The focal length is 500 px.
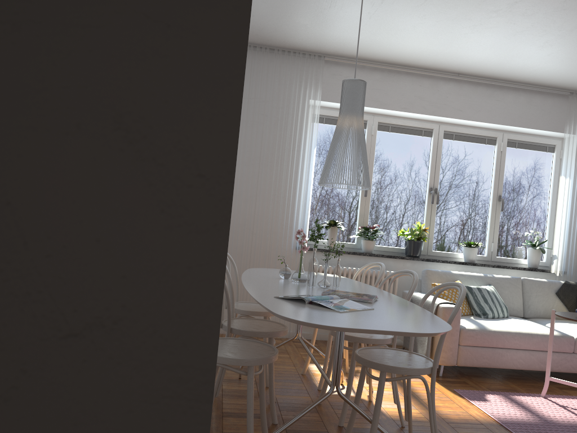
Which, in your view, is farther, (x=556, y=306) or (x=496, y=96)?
(x=496, y=96)

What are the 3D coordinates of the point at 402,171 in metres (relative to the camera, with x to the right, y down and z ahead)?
(1.26, -0.60, 5.52)

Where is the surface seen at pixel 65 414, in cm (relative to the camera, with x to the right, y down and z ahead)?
(-14, 12, 32)

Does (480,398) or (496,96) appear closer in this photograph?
(480,398)

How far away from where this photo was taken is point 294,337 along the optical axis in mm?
3552

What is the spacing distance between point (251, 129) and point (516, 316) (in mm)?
3243

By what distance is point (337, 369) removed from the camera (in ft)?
7.92

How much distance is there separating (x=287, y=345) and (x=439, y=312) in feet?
4.80

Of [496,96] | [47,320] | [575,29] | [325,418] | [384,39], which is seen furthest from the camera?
[496,96]

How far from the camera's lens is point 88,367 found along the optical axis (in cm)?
32

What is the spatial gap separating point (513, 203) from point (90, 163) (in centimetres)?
602

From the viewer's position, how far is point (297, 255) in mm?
5029

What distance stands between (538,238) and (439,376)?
7.68 feet

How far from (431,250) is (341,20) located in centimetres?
265

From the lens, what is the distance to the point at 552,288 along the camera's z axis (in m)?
5.10

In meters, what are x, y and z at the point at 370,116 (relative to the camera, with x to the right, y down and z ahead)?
(0.89, -1.18, 5.43)

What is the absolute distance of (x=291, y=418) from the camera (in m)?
2.95

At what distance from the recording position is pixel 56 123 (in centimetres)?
32

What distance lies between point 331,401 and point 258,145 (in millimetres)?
2623

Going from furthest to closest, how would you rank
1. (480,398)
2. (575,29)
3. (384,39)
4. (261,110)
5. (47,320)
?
(261,110), (384,39), (575,29), (480,398), (47,320)

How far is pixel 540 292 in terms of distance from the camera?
5.06m

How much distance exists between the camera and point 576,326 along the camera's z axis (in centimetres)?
463

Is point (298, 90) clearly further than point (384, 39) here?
Yes
